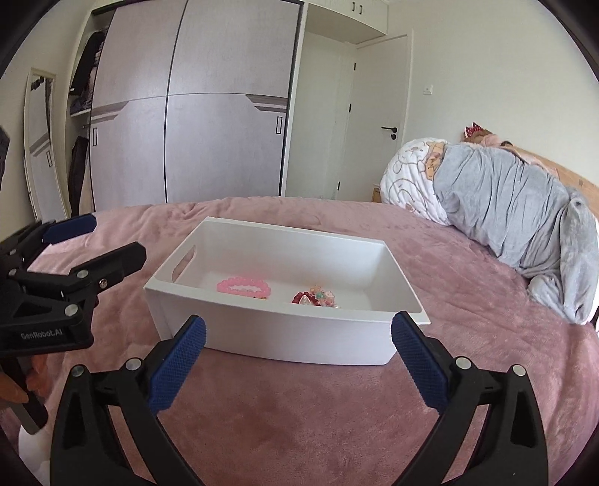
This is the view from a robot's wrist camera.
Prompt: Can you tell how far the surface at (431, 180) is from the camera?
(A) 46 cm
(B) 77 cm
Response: (B)

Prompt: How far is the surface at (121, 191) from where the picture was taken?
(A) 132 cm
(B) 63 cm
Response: (A)

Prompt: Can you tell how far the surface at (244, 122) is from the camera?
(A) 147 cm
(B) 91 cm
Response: (A)

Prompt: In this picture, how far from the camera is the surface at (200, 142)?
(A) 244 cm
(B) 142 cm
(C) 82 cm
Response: (B)

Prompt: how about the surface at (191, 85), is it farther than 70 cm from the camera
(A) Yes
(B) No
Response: (A)

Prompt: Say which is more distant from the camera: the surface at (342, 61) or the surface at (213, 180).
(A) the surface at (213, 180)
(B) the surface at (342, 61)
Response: (B)

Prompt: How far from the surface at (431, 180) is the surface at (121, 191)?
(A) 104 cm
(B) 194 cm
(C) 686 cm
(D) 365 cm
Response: (B)

